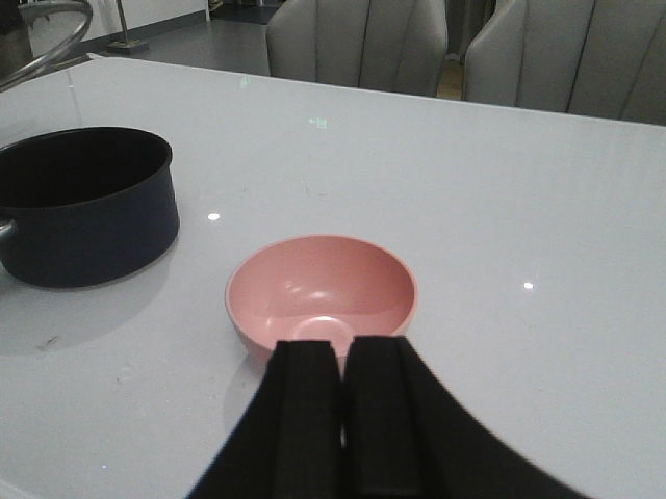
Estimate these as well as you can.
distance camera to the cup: no cup visible
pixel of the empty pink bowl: <323, 291>
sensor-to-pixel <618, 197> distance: 60cm
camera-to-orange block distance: no orange block in view
